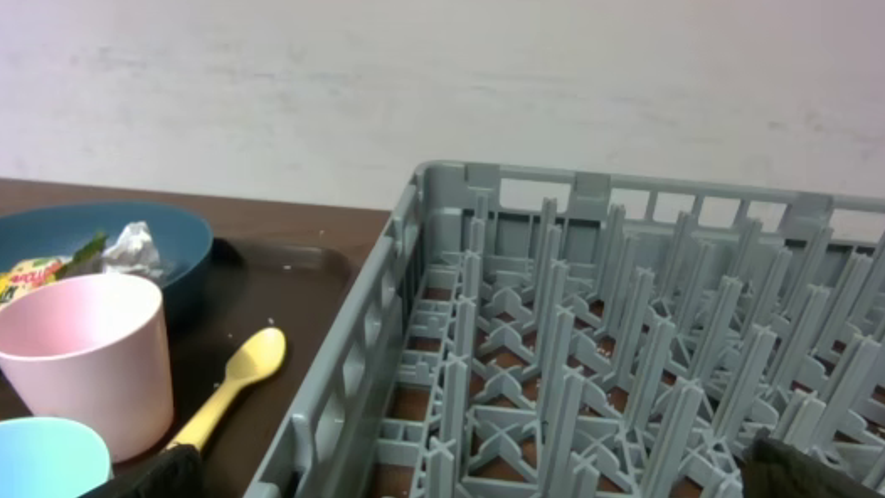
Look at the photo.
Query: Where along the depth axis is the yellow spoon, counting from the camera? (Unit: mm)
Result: 366 mm.
